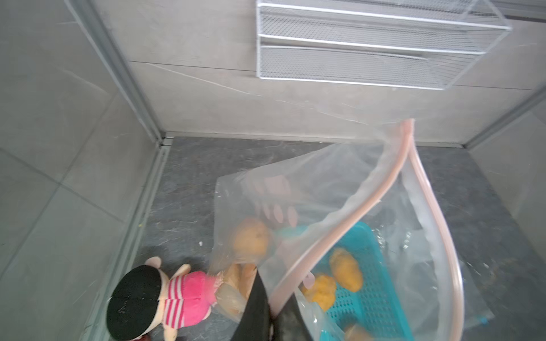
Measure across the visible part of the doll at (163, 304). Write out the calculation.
Actual span ≈ 18.3 cm
Edges: (113, 292), (208, 316)
Span in pixels = √((208 − 113)² + (316 − 292)²) = 98 px
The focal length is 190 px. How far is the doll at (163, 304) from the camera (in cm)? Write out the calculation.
Distance from the camera = focal length × actual span ÷ span in pixels = 190 × 18.3 ÷ 98 = 35.5 cm
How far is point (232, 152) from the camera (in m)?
0.64
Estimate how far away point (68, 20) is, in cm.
36.8
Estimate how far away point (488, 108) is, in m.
0.63
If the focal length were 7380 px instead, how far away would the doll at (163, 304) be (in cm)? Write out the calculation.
Distance from the camera = focal length × actual span ÷ span in pixels = 7380 × 18.3 ÷ 98 = 1378.1 cm
